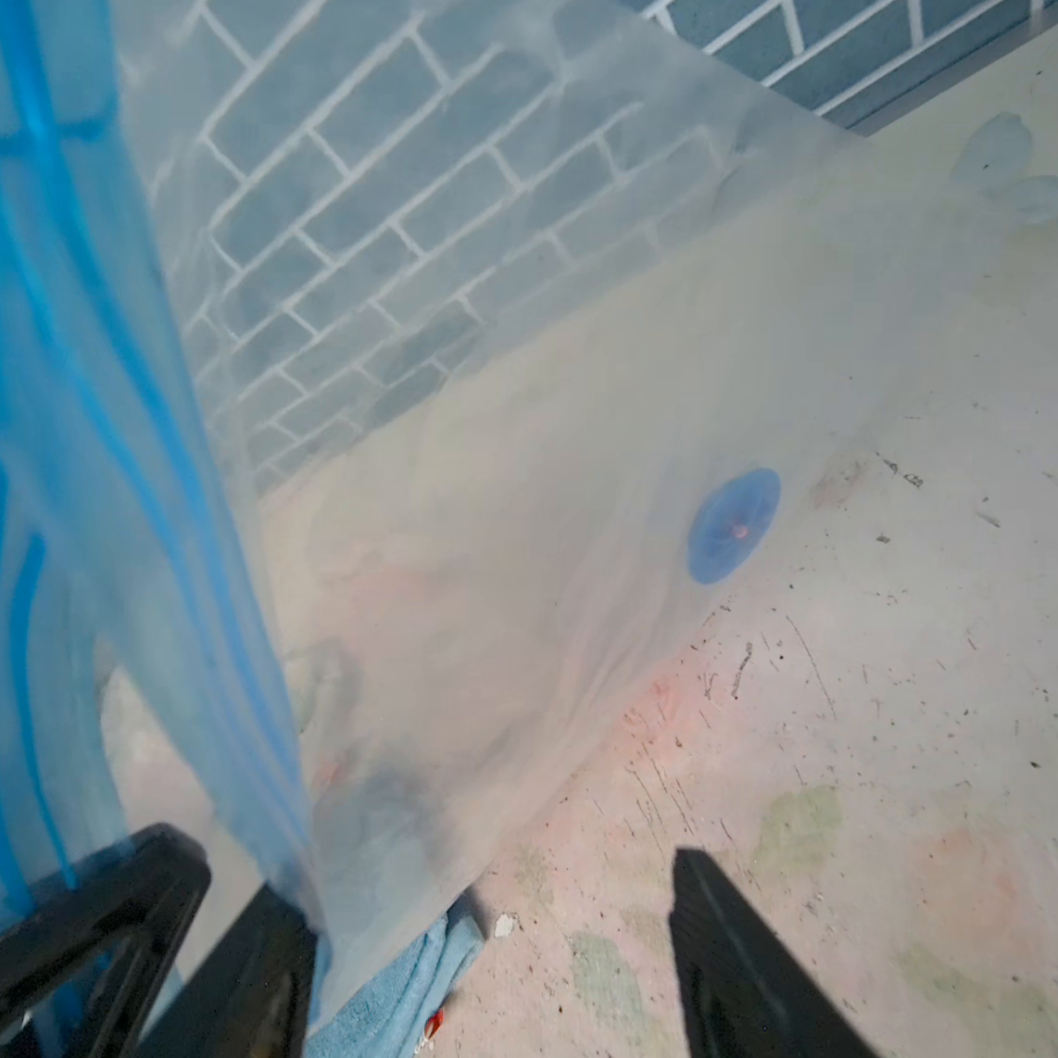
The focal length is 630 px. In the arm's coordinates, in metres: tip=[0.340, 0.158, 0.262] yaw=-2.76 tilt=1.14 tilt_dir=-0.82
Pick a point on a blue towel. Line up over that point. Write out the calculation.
Blue towel: pixel (378, 1025)
Spot straight below the gripper: (842, 919)
Offset right in the picture ≈ -0.246 m
Offset up in the picture ≈ -0.049 m
Picture right, in the arm's axes = (cos(yaw), sin(yaw)) = (cos(-2.76), sin(-2.76)) = (-0.928, -0.372)
Picture up, in the arm's axes = (-sin(yaw), cos(yaw)) = (0.372, -0.928)
Move = offset right × picture right + offset up × picture up = -0.246 × (-0.928, -0.372) + (-0.049) × (0.372, -0.928) = (0.210, 0.137) m
New position = tip + move = (0.340, 0.158) + (0.210, 0.137) = (0.550, 0.295) m
Length of the move = √(0.210² + 0.137²) = 0.251 m
Lined up already (within 0.02 m)? 0.251 ≥ 0.02, so no
